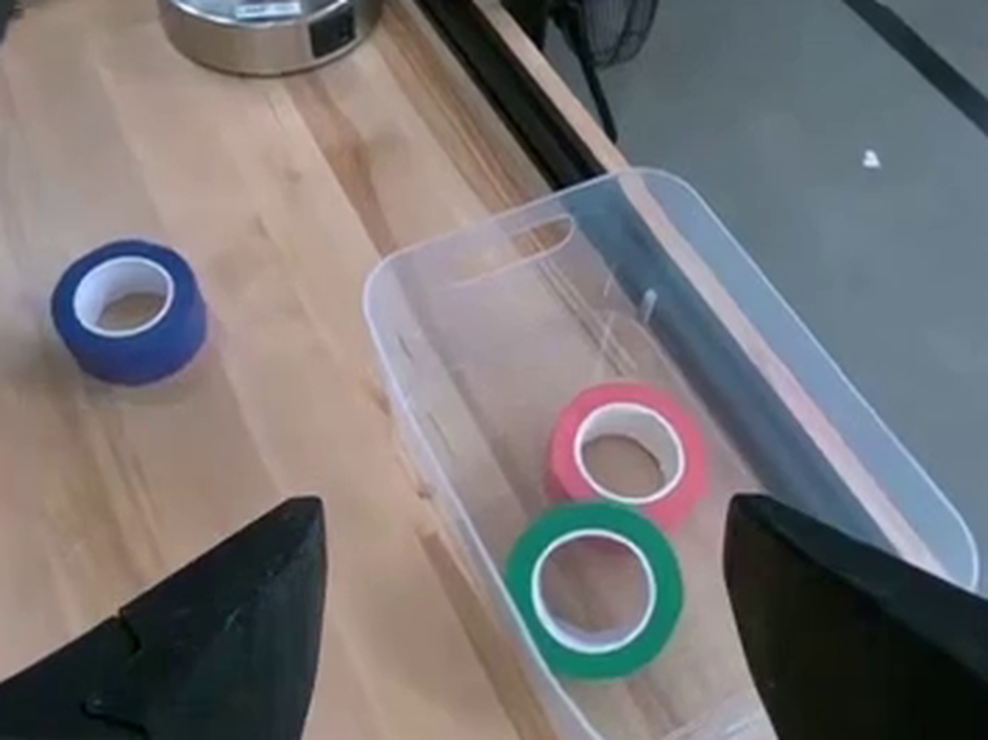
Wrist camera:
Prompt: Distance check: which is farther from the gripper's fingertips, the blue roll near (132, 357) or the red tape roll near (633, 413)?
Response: the blue roll

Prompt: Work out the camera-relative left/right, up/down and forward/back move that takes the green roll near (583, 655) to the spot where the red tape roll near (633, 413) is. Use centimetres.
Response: 2.7 centimeters right, 8.1 centimeters up, 5.2 centimeters forward

